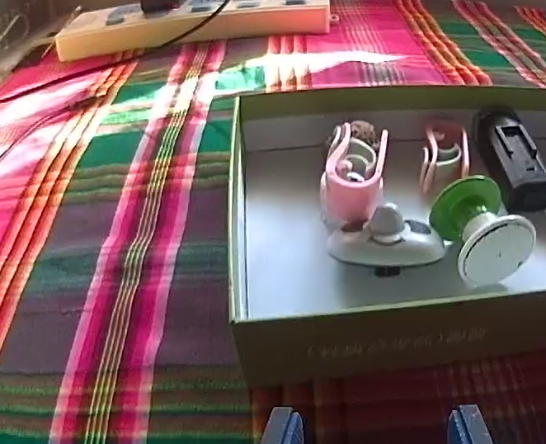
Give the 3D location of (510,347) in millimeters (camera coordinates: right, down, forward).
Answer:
(82, 43, 160)

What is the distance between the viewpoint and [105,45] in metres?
0.43

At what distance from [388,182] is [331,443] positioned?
137mm

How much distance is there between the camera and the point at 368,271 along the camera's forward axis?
0.20m

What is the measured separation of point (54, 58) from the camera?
0.46m

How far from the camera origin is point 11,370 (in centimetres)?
18.2

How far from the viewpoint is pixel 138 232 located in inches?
9.35

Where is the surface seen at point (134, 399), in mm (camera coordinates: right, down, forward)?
(-51, 60, 168)

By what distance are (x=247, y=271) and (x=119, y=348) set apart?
60mm

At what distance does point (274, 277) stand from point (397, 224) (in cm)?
5.3

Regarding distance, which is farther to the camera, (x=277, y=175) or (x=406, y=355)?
(x=277, y=175)

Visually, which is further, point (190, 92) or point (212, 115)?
point (190, 92)

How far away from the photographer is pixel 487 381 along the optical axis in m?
0.16

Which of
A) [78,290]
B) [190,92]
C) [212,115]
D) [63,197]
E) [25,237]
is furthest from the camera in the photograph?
[190,92]

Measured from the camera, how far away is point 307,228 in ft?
0.73

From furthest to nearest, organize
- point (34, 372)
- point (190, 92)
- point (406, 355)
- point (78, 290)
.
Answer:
point (190, 92) → point (78, 290) → point (34, 372) → point (406, 355)

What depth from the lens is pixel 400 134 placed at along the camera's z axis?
26.7 centimetres

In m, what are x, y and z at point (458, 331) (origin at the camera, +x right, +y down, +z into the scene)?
(0.058, 0.034, 0.150)

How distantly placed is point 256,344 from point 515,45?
15.43 inches

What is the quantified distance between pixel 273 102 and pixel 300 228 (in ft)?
0.24

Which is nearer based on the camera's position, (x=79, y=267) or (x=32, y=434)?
(x=32, y=434)

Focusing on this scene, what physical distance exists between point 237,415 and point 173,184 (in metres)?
0.14

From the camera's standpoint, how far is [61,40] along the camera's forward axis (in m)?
0.43
